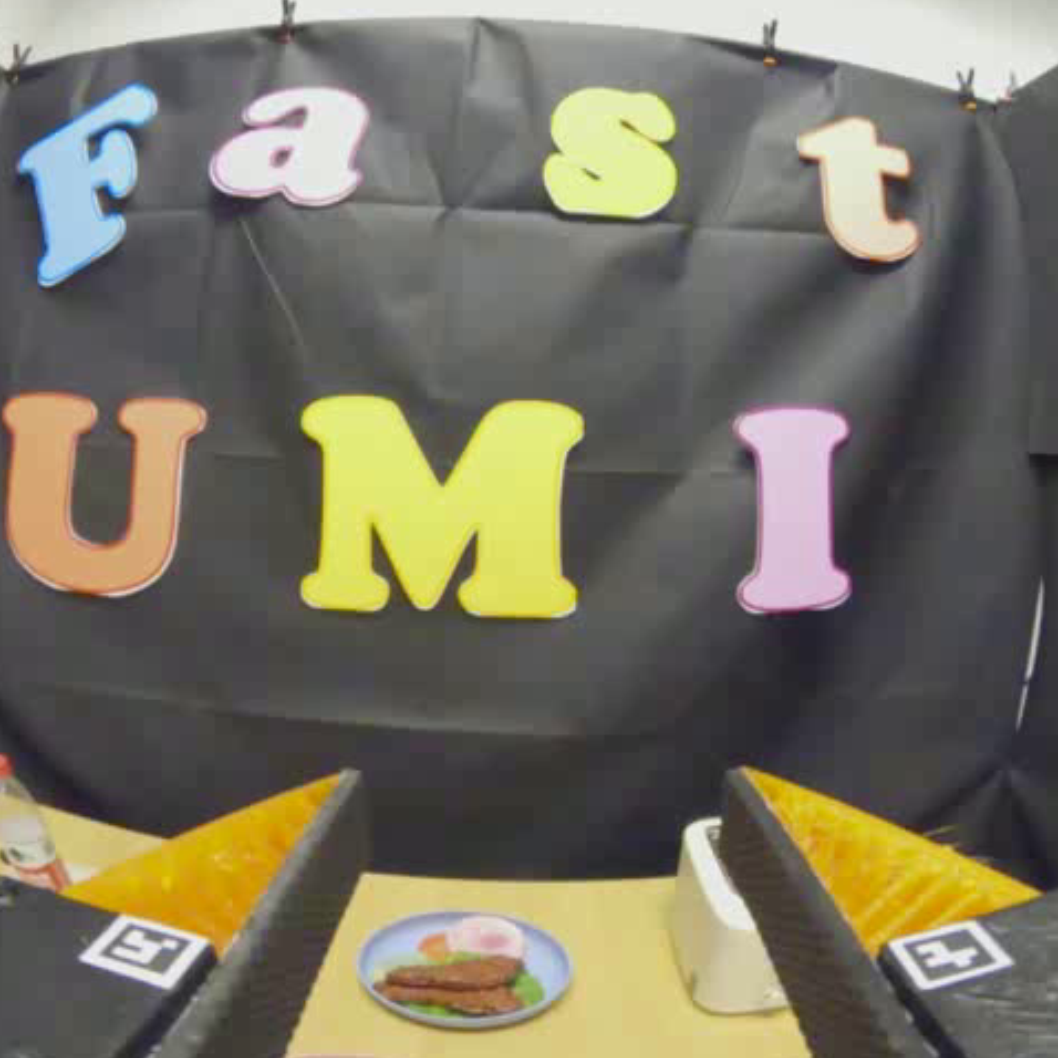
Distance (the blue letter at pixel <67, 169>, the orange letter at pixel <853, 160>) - 49.0 inches
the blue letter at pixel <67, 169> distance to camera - 32.0 inches
